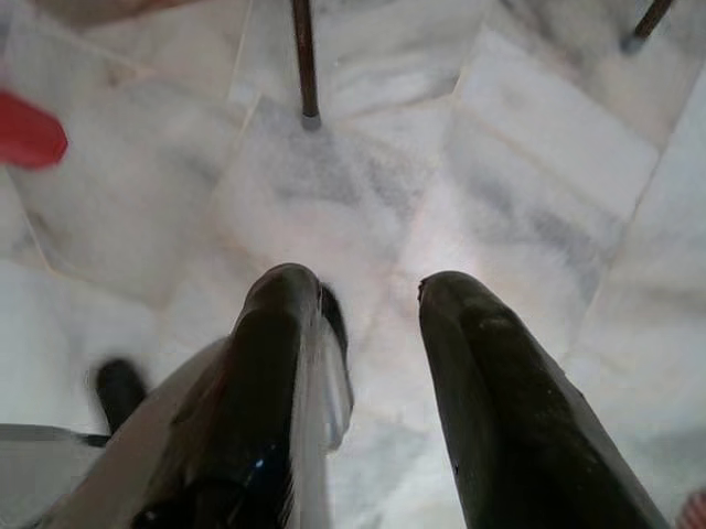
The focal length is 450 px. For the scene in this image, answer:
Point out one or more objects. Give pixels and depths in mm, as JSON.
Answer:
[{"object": "thin black table leg", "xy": [306, 66], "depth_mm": 500}]

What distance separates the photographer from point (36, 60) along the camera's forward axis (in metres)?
0.61

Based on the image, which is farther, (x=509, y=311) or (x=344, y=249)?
(x=344, y=249)

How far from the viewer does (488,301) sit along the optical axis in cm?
7.4

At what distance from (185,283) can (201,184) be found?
0.14 m

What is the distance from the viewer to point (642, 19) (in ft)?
1.90

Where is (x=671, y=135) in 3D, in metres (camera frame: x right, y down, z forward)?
(0.454, -0.177, 0.616)

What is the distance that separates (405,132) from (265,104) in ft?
0.65

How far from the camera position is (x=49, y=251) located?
0.62 meters

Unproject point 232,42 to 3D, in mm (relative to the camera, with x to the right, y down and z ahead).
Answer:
(-158, -300, 608)

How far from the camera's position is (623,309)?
626mm

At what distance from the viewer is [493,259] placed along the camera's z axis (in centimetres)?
62.0

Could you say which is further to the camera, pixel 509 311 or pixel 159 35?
pixel 159 35

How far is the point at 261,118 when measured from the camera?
2.006ft

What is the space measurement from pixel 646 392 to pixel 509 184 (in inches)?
14.17

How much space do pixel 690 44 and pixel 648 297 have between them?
1.160 ft

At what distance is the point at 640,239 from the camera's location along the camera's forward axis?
623 mm
